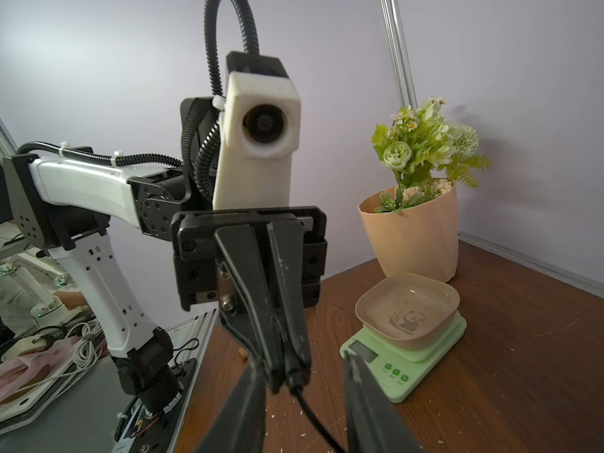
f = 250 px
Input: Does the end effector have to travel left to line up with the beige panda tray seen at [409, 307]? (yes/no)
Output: No
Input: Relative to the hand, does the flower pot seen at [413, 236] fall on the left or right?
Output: right
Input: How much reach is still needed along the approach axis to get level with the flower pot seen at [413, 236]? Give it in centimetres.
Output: 36
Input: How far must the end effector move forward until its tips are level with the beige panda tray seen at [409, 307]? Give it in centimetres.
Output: 28
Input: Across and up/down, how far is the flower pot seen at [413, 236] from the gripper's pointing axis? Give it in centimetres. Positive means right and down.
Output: [22, 14]
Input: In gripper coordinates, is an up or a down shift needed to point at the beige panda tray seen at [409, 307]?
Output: down
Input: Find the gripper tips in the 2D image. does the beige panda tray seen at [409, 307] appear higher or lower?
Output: Higher
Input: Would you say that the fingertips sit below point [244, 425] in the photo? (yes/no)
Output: No
